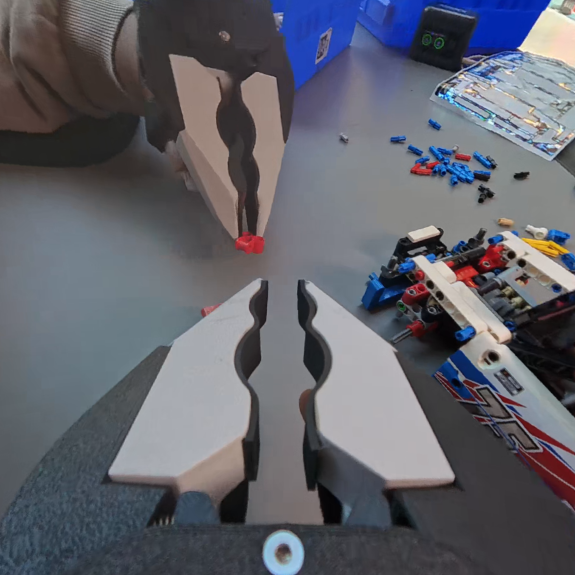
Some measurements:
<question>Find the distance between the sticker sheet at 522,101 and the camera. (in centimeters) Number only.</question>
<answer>43.5</answer>
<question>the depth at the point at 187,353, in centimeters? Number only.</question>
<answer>9.2</answer>
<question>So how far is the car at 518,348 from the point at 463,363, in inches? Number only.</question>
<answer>1.0</answer>
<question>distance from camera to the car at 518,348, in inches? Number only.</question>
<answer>6.4</answer>
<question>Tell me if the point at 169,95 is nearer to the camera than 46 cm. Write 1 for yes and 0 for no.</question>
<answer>1</answer>
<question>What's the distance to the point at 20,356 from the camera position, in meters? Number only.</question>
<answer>0.184</answer>
